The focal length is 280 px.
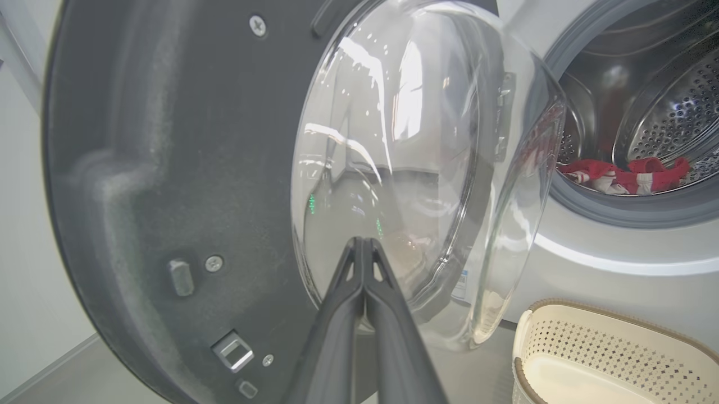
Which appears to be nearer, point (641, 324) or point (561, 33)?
point (561, 33)

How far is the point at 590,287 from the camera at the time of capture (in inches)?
17.38

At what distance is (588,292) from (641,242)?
0.12 m

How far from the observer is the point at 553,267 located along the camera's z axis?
460 millimetres

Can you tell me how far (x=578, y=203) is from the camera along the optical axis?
0.41 m

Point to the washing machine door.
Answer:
(168, 139)

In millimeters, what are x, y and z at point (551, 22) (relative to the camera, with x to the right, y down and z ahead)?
(241, -220, 326)

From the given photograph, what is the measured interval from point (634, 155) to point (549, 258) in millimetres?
381

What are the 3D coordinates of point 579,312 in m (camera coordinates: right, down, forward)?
(0.377, 0.191, 0.452)

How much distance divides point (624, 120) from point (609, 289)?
1.294 ft

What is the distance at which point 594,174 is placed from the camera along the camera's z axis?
0.43m

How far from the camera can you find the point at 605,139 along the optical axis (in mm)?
613

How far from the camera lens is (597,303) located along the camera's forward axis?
17.62 inches

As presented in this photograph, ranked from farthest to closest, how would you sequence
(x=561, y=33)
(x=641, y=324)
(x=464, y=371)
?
(x=464, y=371), (x=641, y=324), (x=561, y=33)

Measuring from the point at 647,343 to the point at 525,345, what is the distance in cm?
19.3

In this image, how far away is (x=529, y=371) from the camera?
1.549ft

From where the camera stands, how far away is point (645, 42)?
47.6 cm
